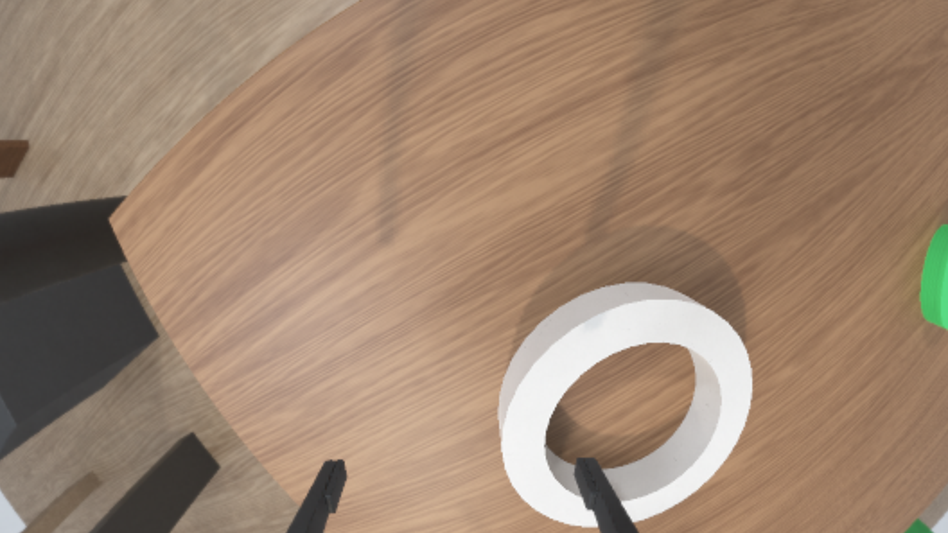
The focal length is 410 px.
<question>How far is the roll of tape @ (930, 275) beyond where the jaws currently end, along the gripper axis? Use centimetres.</question>
<answer>4.3 cm.</answer>
<question>How far is the roll of tape @ (595, 338) beyond where the jaws currently end, along the gripper axis? Use centimetres.</question>
<answer>3.4 cm.</answer>
<question>How far is the surface at (491, 122) beyond where the jaws currently end, along the gripper axis? Use centimetres.</question>
<answer>6.1 cm.</answer>
<question>How far is the surface at (670, 304) beyond where the jaws currently end, along the gripper axis? Use centimetres.</question>
<answer>3.4 cm.</answer>
